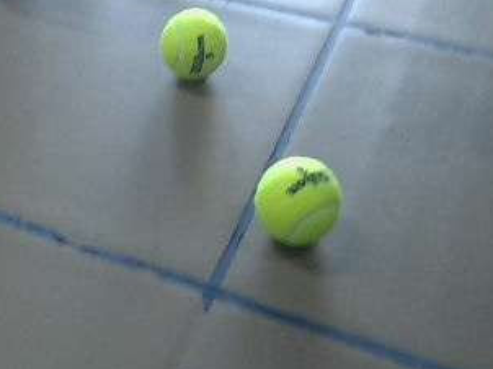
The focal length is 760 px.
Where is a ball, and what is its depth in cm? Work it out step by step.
Position in the image: (297, 191)
Edges: (298, 157), (298, 245)
Size in pixels = 245 - 157 = 88 px
Actual size ≈ 7.0 cm
Depth = focal length · actual size / size in pixels = 760 · 7.0 / 88 = 60.5 cm
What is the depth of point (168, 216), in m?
0.651
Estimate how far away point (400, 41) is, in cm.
83.5
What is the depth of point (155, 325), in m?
0.569
